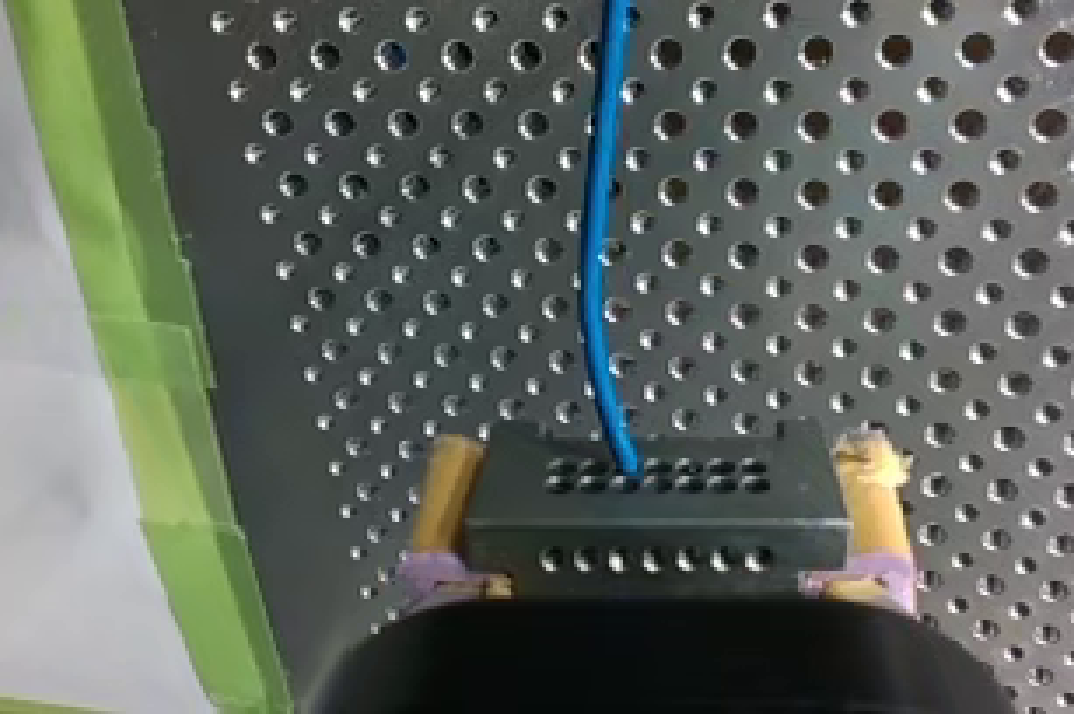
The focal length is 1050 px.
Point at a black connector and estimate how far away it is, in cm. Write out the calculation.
Pixel: (655, 495)
Opposite edges: (462, 511), (840, 506)
Apparent span = √((840 − 462)² + (511 − 506)²) = 378 px
Physical span ≈ 4.1 cm
Depth = focal length × physical span / apparent span = 1050 × 4.1 / 378 = 11.4 cm
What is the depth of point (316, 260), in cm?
33.8
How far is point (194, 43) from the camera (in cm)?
30.9
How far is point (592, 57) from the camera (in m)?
0.287
